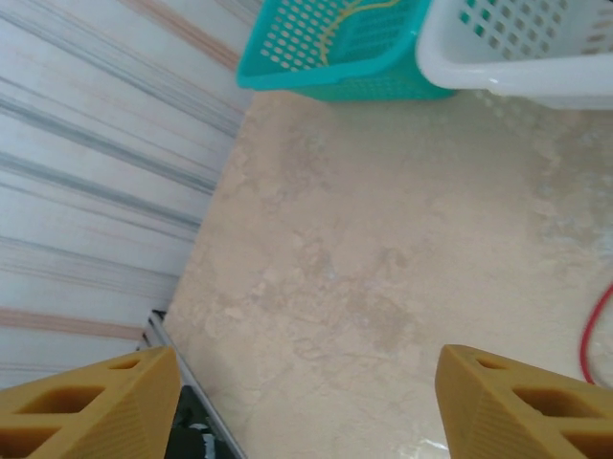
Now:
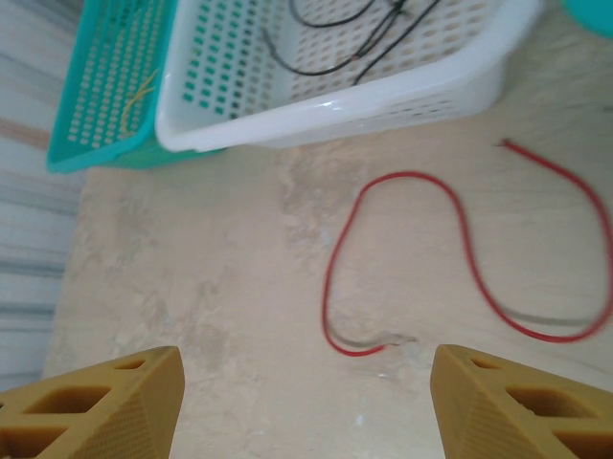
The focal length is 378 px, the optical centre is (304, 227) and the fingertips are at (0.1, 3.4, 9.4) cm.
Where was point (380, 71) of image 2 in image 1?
out of view
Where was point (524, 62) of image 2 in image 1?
out of view
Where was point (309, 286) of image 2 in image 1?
[562, 300]
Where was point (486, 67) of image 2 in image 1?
out of view
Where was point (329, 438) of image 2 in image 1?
out of view
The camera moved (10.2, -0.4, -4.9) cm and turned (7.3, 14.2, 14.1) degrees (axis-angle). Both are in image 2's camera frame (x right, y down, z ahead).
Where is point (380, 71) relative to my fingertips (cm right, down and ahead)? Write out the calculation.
Match in image 1: out of view, so can't triangulate
Estimated depth ~ 29.3 cm
Right of the camera ~ 6.0 cm
Down from the camera ~ -12.2 cm
Offset = (right, down, depth) - fingertips = (6.0, -12.2, 29.3) - (0.1, 3.4, 9.4) = (5.9, -15.6, 19.9) cm
Between the fingers? no
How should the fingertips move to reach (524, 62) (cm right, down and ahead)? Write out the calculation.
Match in image 1: out of view, so can't triangulate
Estimated depth ~ 23.3 cm
Right of the camera ~ 13.7 cm
Down from the camera ~ -10.3 cm
Offset = (right, down, depth) - fingertips = (13.7, -10.3, 23.3) - (0.1, 3.4, 9.4) = (13.6, -13.7, 13.9) cm
Between the fingers? no
